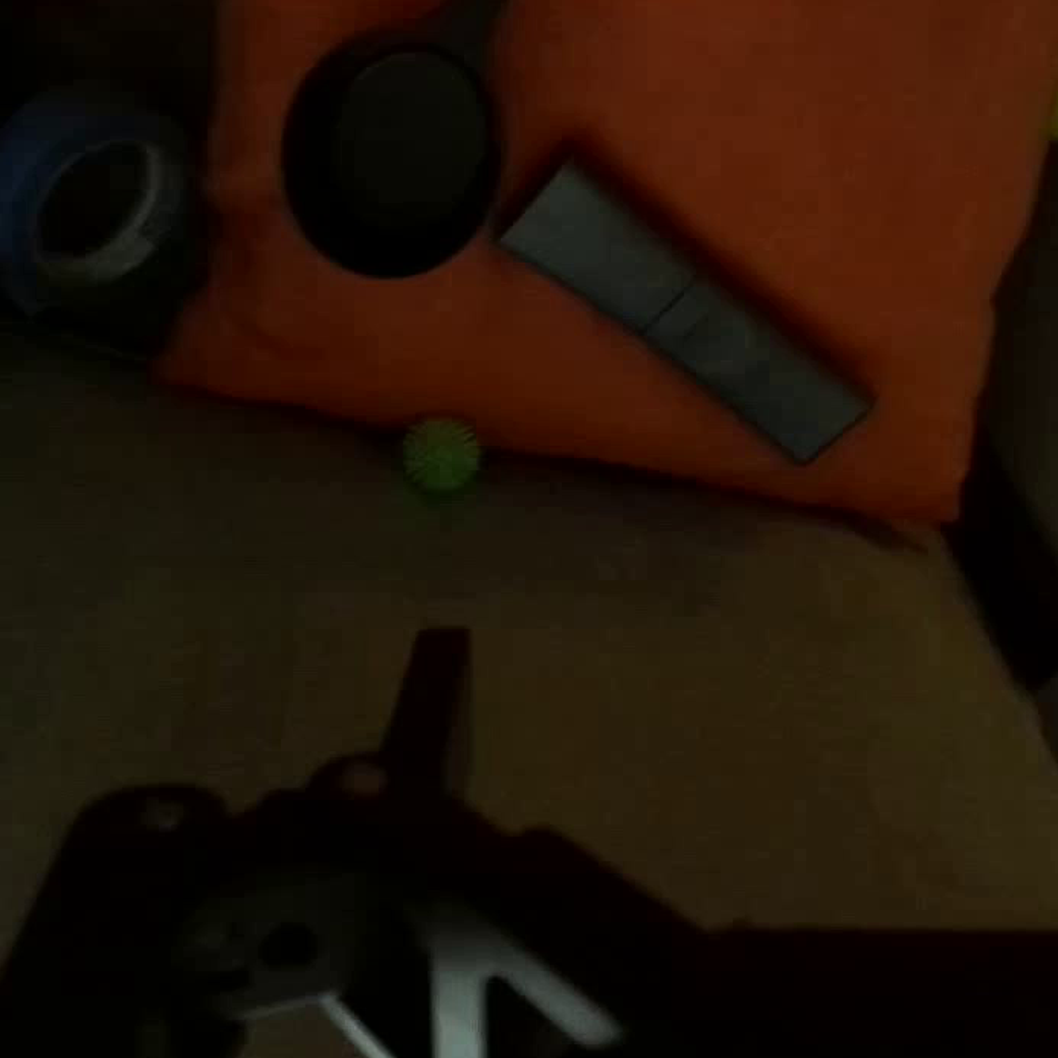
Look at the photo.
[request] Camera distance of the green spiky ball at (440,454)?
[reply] Approximately 54.5cm.
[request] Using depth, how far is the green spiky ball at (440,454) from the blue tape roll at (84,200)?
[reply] That's roughly 21.4cm.
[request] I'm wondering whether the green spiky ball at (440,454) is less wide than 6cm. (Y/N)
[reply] Y.
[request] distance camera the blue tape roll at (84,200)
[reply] That's 54.9cm.
